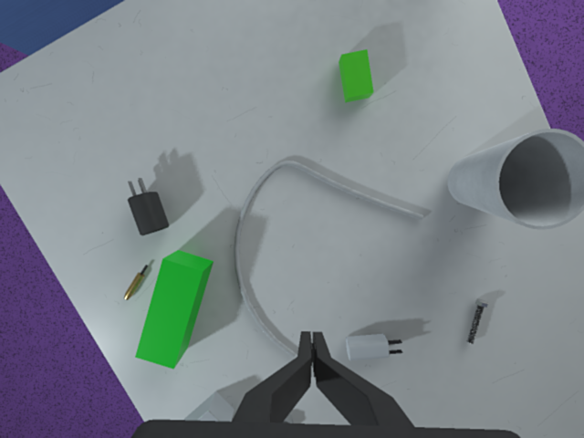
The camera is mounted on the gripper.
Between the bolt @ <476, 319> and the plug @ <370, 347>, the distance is 0.137 m.
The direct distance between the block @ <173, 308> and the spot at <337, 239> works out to 0.204 m.
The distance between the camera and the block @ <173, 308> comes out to 0.359 m.
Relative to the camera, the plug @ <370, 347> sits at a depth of 0.382 m.
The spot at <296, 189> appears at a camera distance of 0.388 m.
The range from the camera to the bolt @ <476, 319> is 0.394 m.
